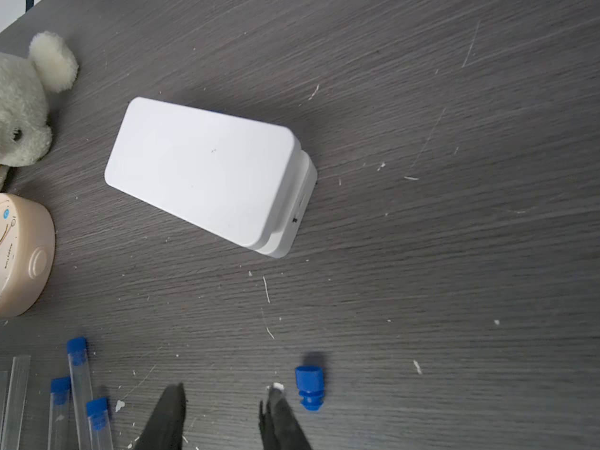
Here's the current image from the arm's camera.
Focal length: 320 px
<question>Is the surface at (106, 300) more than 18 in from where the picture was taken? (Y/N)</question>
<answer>N.</answer>
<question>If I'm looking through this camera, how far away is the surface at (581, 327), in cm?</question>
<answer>17.5 cm.</answer>
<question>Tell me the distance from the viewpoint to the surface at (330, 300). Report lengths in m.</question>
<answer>0.210 m.</answer>
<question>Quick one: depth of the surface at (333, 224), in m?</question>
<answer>0.218 m.</answer>
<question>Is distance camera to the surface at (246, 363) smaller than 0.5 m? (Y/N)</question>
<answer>Y.</answer>
